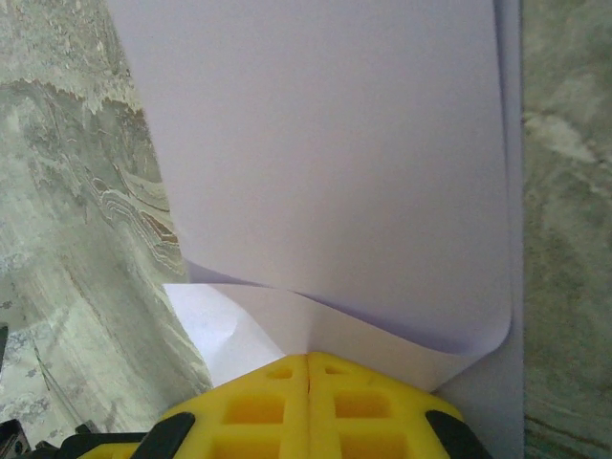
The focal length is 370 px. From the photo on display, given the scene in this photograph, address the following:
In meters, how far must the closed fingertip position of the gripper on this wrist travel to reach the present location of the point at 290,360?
0.011

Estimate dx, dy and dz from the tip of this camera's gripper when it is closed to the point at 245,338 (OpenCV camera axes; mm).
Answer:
(-20, -3, 20)

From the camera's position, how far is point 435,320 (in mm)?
67

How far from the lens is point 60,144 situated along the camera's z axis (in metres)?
0.187

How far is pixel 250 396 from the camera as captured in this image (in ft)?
0.233

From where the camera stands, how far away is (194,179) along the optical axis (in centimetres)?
10.9

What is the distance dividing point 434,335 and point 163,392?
162mm

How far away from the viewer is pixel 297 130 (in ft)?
0.252

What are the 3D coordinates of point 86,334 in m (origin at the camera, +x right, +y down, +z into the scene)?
(-0.162, 0.076, 0.271)

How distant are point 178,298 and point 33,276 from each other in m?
0.328

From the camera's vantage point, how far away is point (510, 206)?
0.172 feet

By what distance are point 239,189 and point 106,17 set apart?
77mm

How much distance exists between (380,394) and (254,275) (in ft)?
0.153

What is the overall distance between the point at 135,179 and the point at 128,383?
0.154 m

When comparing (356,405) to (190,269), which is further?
(190,269)

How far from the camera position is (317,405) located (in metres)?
0.065

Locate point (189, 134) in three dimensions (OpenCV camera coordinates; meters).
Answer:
(-0.033, -0.027, 0.104)

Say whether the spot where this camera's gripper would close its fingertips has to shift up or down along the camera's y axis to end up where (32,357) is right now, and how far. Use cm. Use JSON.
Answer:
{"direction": "down", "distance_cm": 15.5}

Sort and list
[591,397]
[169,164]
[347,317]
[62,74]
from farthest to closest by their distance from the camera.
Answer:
1. [62,74]
2. [169,164]
3. [347,317]
4. [591,397]

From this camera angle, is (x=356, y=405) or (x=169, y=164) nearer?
(x=356, y=405)

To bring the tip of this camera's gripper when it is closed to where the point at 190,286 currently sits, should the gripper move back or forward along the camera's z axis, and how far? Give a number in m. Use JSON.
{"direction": "forward", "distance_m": 0.035}

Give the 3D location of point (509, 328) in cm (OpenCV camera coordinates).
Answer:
(3.1, 1.5, 5.8)

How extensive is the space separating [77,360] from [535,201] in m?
0.389

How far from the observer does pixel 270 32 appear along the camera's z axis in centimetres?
7.4

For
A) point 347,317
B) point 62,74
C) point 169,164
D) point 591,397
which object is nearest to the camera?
point 591,397

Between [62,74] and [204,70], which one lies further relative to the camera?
[62,74]

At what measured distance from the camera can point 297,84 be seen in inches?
2.88
